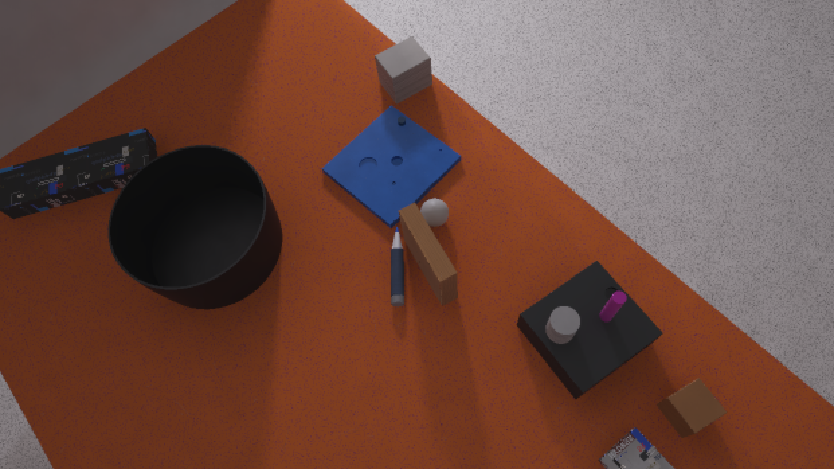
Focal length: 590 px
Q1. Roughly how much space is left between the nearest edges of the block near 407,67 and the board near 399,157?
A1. 0.012 metres.

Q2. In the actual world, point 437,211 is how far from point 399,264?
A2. 0.088 metres.

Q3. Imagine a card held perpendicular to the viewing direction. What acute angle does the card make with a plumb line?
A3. 65°.

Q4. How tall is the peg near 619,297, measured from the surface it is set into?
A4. 0.069 metres.

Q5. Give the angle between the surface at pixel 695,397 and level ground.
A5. 0°.

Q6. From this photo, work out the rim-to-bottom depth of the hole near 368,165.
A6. 0.003 metres.

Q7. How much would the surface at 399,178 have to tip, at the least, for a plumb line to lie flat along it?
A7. 89°.

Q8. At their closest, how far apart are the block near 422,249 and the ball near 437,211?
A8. 0.012 metres.

